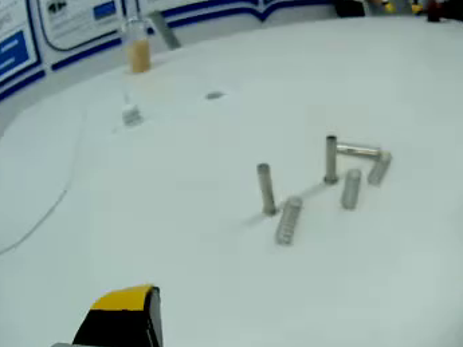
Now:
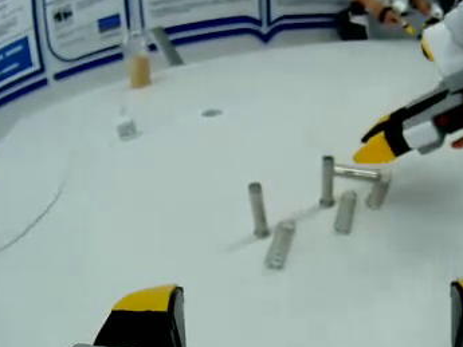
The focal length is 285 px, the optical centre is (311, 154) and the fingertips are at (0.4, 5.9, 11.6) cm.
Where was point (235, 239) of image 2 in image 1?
[245, 216]
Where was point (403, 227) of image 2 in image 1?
[405, 203]
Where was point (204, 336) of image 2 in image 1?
[218, 315]
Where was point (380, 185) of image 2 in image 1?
[381, 162]
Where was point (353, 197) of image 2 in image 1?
[358, 175]
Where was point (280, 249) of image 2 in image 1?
[288, 225]
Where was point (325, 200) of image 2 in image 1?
[329, 177]
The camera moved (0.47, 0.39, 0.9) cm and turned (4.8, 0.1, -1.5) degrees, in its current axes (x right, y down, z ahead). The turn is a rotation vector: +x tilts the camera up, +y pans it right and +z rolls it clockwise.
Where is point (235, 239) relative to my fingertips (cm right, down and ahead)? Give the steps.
In image 1: (245, 216)
Lens distortion: small
Corrected for the turn = (245, 216) rotated by (-4.8, -0.1, 1.5) degrees = (241, 240)
Parallax in x = 241 - 235 = 6 px, too small to triangulate
Estimated depth ~ 26.1 cm
Right of the camera ~ -7.4 cm
Down from the camera ~ 8.2 cm
From the fingertips = (right, down, depth) - fingertips = (-7.4, 8.2, 26.1) - (0.4, 5.9, 11.6) = (-7.8, 2.3, 14.5) cm
Between the fingers? no
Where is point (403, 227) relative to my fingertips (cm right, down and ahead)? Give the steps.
In image 1: (405, 203)
Lens distortion: small
Corrected for the turn = (405, 203) rotated by (-4.8, -0.1, 1.5) degrees = (405, 230)
Parallax in y = 230 - 227 = 3 px, too small to triangulate
Estimated depth ~ 27.4 cm
Right of the camera ~ 9.3 cm
Down from the camera ~ 7.4 cm
From the fingertips = (right, down, depth) - fingertips = (9.3, 7.4, 27.4) - (0.4, 5.9, 11.6) = (8.9, 1.5, 15.8) cm
Between the fingers? no
